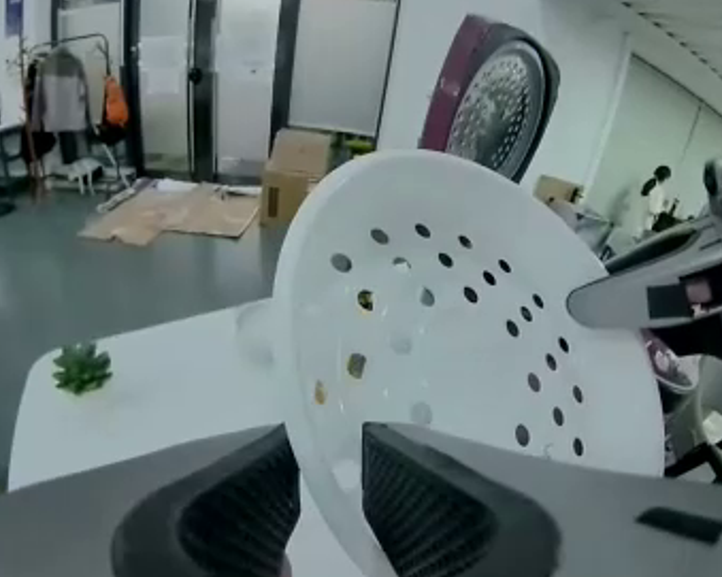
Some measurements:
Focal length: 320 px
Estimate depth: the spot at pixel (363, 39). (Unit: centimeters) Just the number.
237.9
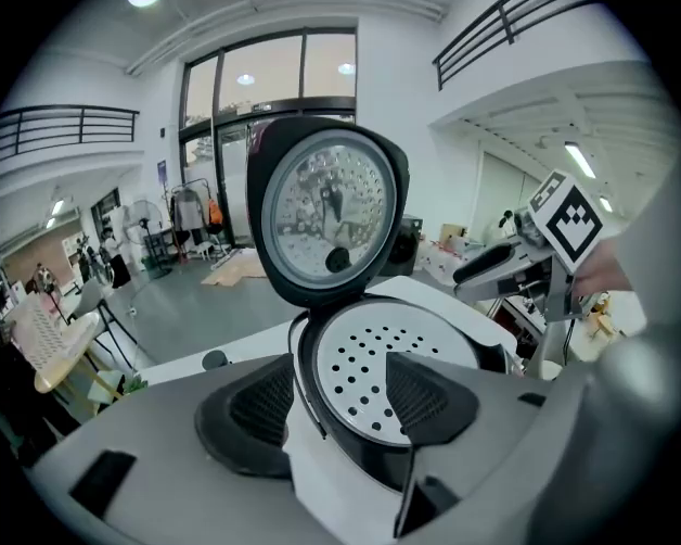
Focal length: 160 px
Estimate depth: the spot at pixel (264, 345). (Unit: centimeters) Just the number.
40.8
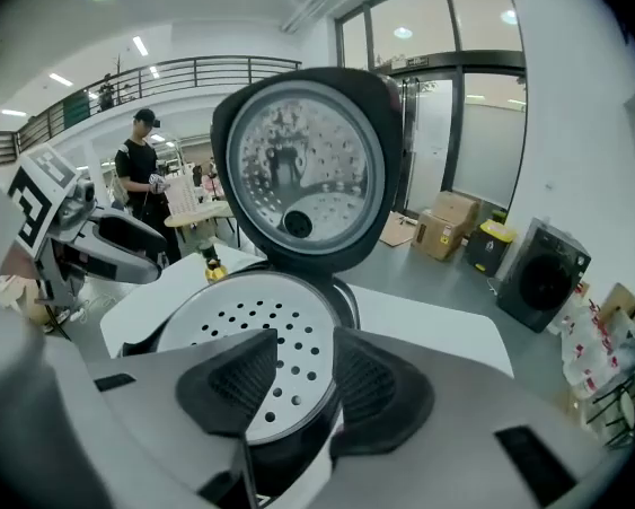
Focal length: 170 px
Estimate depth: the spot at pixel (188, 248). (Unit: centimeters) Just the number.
203.6
